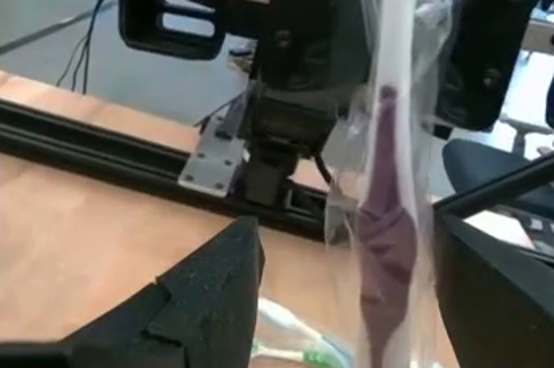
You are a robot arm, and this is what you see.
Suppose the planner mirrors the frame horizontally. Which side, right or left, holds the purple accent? left
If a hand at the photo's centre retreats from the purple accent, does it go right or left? left
